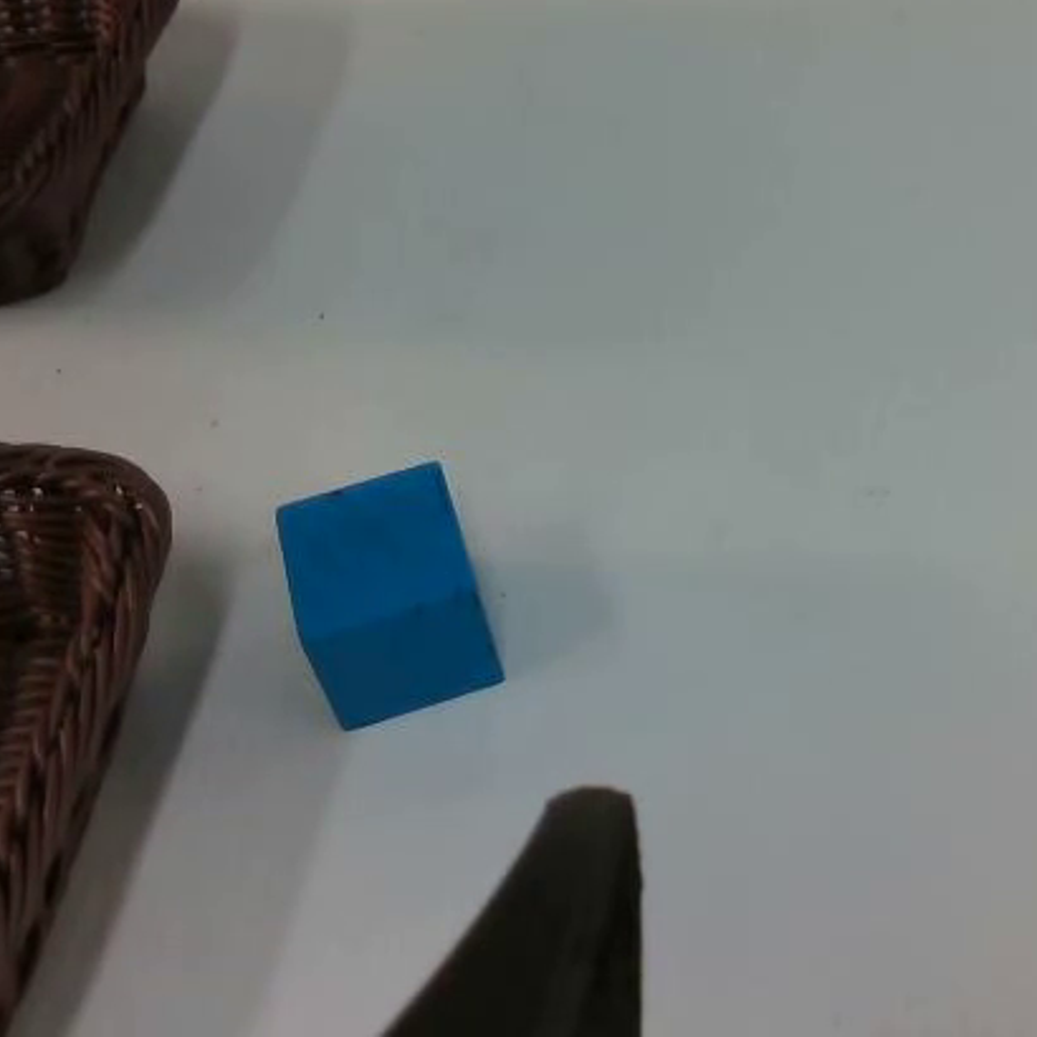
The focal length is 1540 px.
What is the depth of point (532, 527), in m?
0.489
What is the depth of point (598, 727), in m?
0.440
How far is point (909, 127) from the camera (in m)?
0.606
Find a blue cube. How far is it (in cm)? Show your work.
Location: (385, 595)
Edge pixels: (351, 486), (418, 709)
Apparent size = √((418 - 351)² + (709 - 486)²) = 233 px
Actual size ≈ 6.7 cm
Distance = focal length × actual size / apparent size = 1540 × 6.7 / 233 = 44.3 cm
